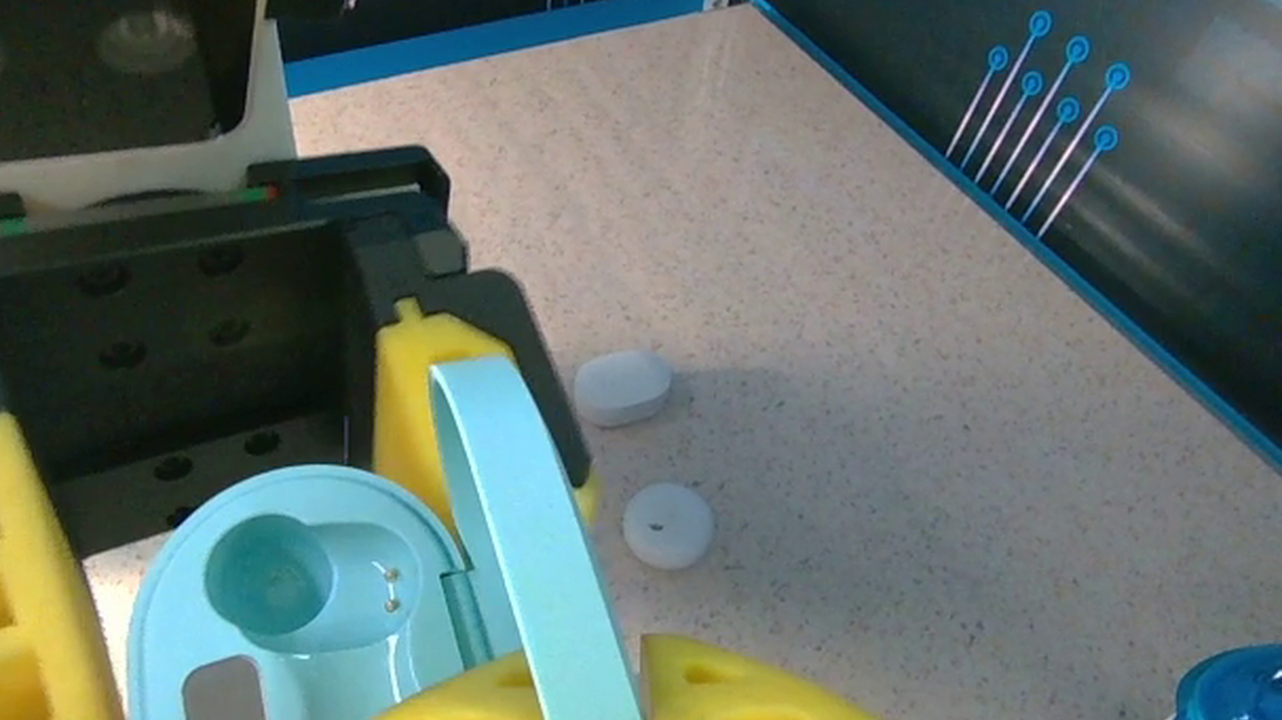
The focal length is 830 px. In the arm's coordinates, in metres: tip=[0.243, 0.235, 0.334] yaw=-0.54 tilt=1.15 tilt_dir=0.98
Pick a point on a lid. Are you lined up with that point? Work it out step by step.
Lid: at (1232, 691)
Going straight down, the gripper lands at: (621, 680)
Gap right in the image ≈ 0.271 m
Gap up in the image ≈ 0.079 m
Image right, in the arm's axes = (cos(yaw), sin(yaw)) = (cos(-0.54), sin(-0.54)) = (0.858, -0.514)
Image up, in the arm's axes = (-sin(yaw), cos(yaw)) = (0.514, 0.858)
Move = gap right * image right + gap up * image up = 0.271 * (0.858, -0.514) + 0.079 * (0.514, 0.858) = (0.273, -0.072) m
New position = tip + move = (0.243, 0.235) + (0.273, -0.072) = (0.516, 0.163) m
Length of the move = sqrt(0.273^2 + (-0.072)^2) = 0.282 m
Lined up (within 0.02 m)? 0.282 >= 0.02, so no
